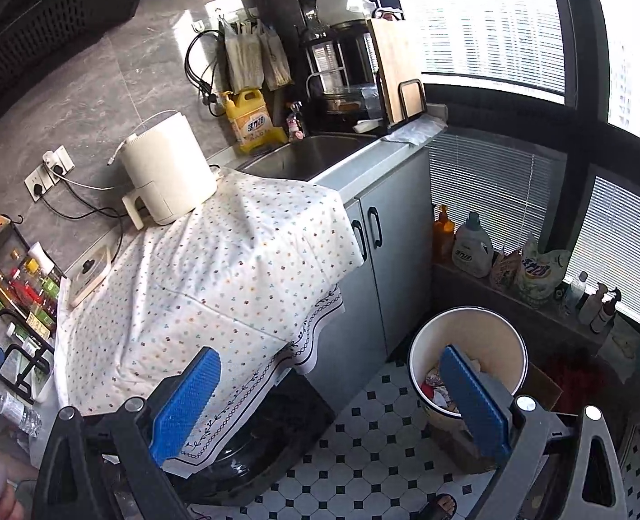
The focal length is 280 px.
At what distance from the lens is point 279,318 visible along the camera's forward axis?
0.509 metres

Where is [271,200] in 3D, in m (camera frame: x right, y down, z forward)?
(-0.100, -0.124, 0.562)

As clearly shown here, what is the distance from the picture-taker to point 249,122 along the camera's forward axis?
2.789ft

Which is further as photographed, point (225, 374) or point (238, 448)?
point (238, 448)

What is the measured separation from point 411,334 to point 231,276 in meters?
0.994

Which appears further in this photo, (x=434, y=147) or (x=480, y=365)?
(x=434, y=147)

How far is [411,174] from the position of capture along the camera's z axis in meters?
0.719

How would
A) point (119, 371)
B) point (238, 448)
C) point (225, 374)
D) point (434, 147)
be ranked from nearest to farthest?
1. point (119, 371)
2. point (225, 374)
3. point (238, 448)
4. point (434, 147)

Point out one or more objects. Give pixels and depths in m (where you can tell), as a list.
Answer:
- window ledge (473, 287)
- cardboard box (541, 387): 0.552 m
- white round bin (478, 337): 0.548 m

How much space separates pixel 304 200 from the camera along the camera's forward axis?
0.534 metres

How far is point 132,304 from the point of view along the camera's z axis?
449 millimetres

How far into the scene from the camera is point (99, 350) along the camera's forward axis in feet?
1.268

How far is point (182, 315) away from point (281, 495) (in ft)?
3.232

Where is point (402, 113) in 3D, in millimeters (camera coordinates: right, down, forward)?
(219, -398, 656)

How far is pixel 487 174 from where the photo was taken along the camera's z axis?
77.4cm

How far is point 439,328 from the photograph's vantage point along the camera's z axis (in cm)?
54.9

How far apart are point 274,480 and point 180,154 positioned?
3.941 ft

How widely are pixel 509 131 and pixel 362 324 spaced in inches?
29.81
